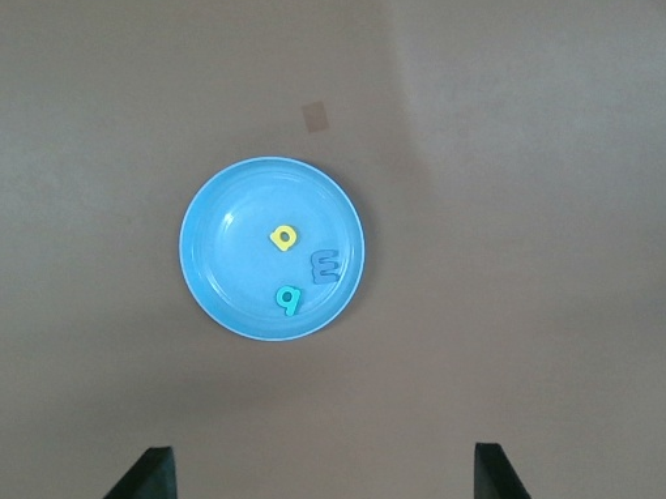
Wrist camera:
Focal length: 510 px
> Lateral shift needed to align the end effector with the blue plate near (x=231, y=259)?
131 millimetres left
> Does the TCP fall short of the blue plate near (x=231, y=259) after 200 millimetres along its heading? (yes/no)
yes
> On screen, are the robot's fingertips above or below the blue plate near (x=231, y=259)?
below
